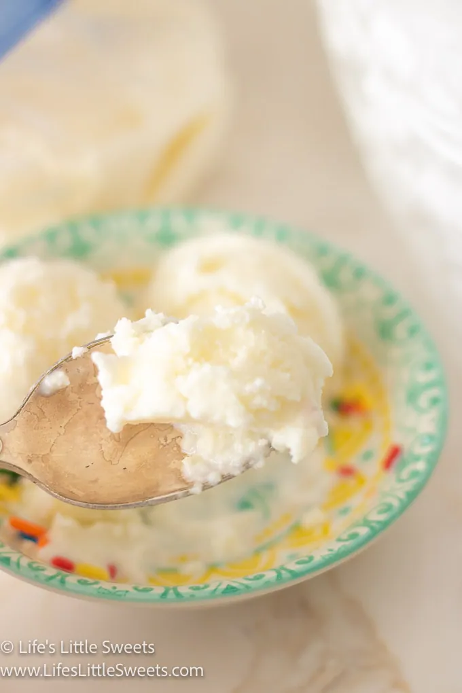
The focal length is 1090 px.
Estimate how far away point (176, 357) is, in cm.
19.8
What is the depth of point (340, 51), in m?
0.241
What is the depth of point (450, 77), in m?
0.213
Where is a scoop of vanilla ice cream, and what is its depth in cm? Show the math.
Position in the image: (219, 385)
Opposite edges: (94, 362), (321, 404)
Span in pixels = √((321 - 94)² + (404 - 362)²) = 231 px
Real span ≈ 4.2 cm
Depth = focal length × real span / span in pixels = 1090 × 4.2 / 231 = 19.8 cm
